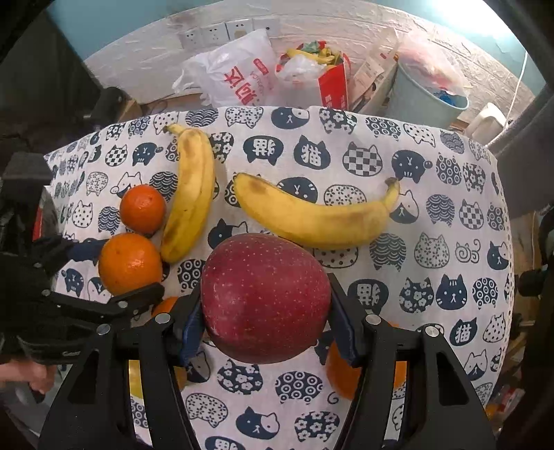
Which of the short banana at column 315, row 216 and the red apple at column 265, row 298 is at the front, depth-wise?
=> the red apple
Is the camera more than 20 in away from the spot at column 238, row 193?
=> no
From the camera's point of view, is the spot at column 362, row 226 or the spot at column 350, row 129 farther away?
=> the spot at column 350, row 129
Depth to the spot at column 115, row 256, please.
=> 5.7 in
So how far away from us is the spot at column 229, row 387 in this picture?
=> 5.9 in
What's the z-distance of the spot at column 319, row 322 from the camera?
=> 3.5 in
